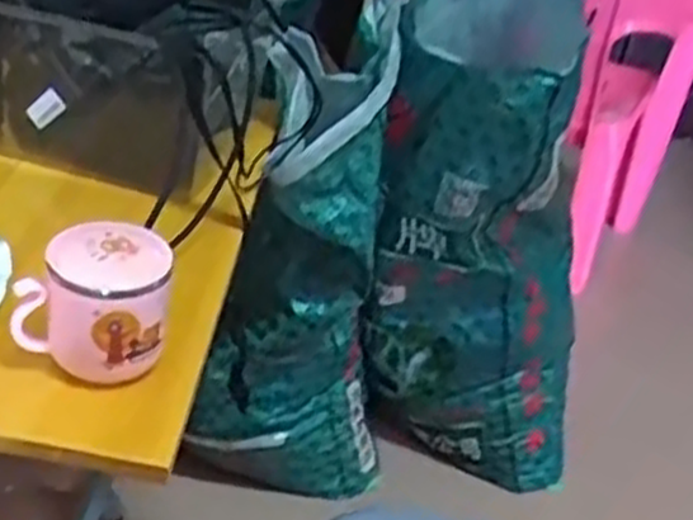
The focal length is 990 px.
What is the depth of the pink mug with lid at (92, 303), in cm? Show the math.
Edges: (12, 287), (171, 287)
Actual span ≈ 10.4 cm
Span in pixels = 171 - 12 = 159 px
Distance from the camera = focal length × actual span / span in pixels = 990 × 10.4 / 159 = 64.8 cm
